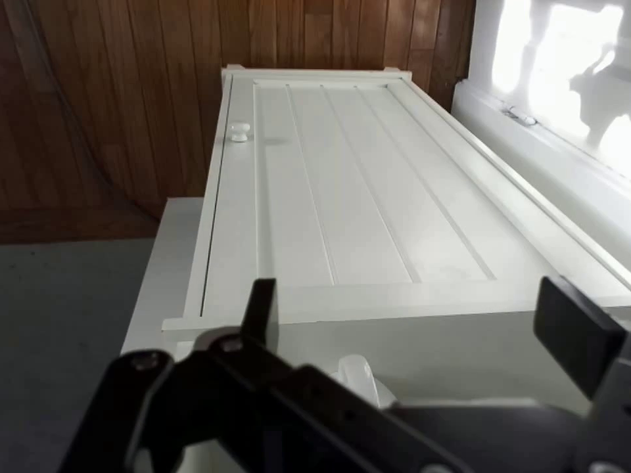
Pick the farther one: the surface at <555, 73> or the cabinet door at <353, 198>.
the surface at <555, 73>
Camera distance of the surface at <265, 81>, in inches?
38.9 in
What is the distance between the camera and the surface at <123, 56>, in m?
1.058 m
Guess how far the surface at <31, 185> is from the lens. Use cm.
118.5 cm
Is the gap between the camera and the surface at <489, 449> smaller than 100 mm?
yes
